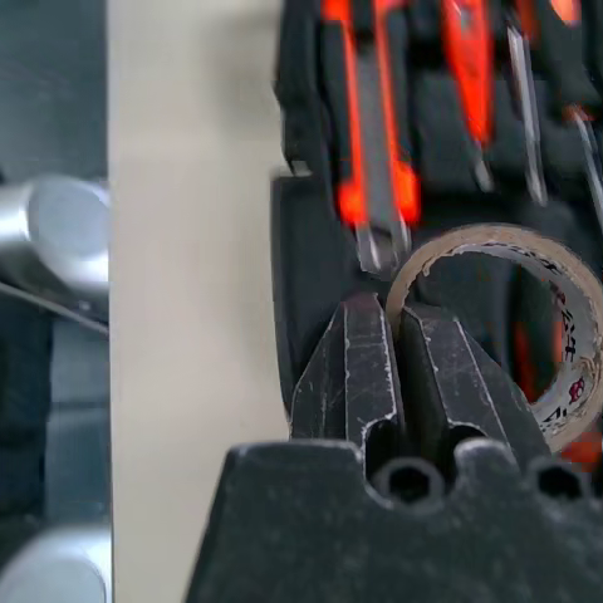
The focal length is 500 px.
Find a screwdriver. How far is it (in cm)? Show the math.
Pixel: (364, 34)
Edges: (333, 140), (409, 135)
Apparent span = √((409 − 333)² + (140 − 135)²) = 76 px
Physical span ≈ 2.9 cm
Distance = focal length × physical span / apparent span = 500 × 2.9 / 76 = 19.1 cm
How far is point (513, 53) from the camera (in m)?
0.21
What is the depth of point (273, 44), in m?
0.23
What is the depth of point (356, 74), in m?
0.20
